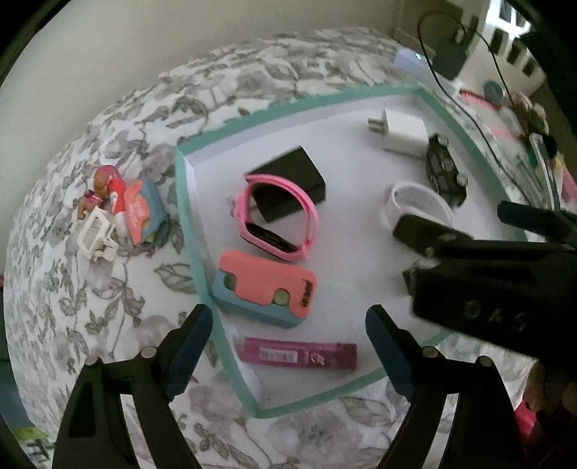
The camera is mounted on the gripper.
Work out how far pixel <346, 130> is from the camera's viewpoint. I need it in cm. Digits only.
19.7
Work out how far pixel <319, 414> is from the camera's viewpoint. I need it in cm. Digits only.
13.4
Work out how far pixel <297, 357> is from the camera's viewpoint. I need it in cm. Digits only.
13.8
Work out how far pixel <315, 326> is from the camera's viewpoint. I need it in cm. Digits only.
15.3
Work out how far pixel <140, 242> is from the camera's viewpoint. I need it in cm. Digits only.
16.9
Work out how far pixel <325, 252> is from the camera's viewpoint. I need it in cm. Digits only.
16.7
